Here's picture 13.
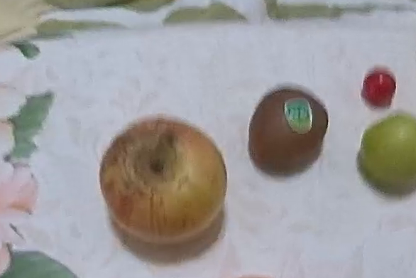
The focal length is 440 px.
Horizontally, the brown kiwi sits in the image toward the right.
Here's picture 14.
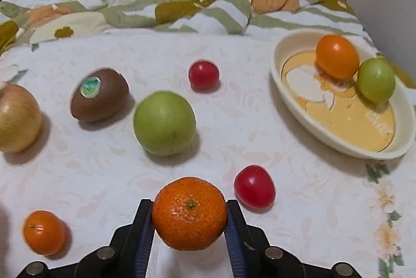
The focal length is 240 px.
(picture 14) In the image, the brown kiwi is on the left.
